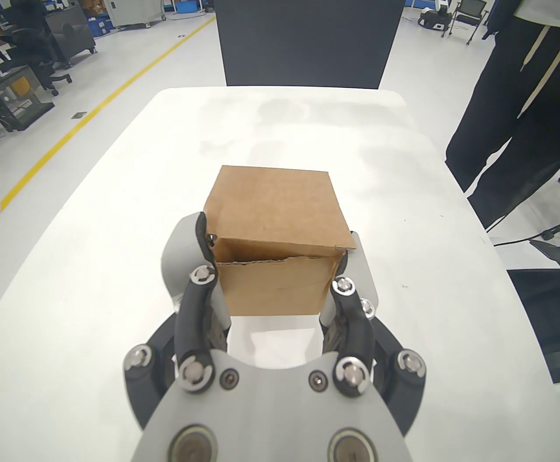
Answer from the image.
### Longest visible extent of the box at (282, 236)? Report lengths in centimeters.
Around 10.3 cm, longest side.

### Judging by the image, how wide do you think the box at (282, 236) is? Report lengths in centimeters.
7.0 cm, roughly.

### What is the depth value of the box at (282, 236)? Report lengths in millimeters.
About 105 mm from the camera.

